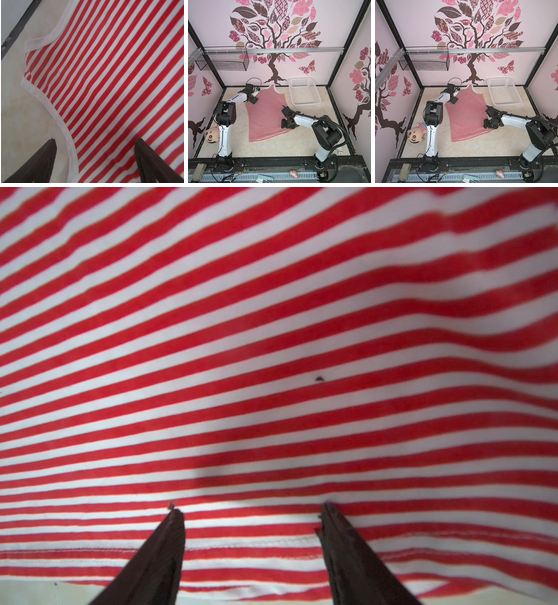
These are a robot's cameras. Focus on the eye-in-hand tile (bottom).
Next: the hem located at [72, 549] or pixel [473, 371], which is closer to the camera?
pixel [473, 371]
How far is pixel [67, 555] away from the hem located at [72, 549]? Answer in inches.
about 0.3 inches
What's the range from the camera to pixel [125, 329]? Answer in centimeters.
about 9.3 centimeters
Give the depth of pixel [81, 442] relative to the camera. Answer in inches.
about 4.5 inches
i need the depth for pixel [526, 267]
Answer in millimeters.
about 73 millimeters
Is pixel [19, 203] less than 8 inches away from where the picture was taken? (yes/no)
yes
